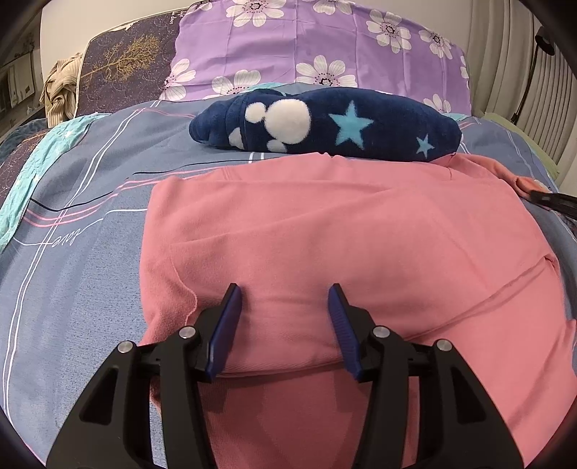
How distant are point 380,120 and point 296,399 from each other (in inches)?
10.89

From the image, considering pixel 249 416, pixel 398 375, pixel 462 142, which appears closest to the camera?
pixel 398 375

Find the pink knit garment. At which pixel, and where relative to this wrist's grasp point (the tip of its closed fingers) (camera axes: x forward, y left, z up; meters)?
(325,235), offset (0.009, -0.025, 0.035)

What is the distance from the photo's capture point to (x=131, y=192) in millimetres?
189

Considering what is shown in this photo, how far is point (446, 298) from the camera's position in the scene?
0.108 m

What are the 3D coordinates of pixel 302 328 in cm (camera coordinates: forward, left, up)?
(10.2, -0.8, -4.5)

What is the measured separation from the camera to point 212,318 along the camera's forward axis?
0.277ft

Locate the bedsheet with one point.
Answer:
(72, 231)

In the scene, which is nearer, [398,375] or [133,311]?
[398,375]

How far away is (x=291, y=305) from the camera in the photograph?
0.109 metres

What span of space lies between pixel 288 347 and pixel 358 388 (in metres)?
0.040

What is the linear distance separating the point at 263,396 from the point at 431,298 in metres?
0.108

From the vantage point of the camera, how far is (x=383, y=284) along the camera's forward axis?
11.8cm

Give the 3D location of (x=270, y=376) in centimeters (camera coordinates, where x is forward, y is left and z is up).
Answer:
(8.7, 0.7, -6.5)

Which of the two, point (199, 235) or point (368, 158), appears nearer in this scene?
point (199, 235)

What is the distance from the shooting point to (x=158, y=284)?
10.3cm

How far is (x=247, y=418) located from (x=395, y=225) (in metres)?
0.150

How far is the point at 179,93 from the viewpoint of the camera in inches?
23.57

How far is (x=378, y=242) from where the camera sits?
5.42 inches
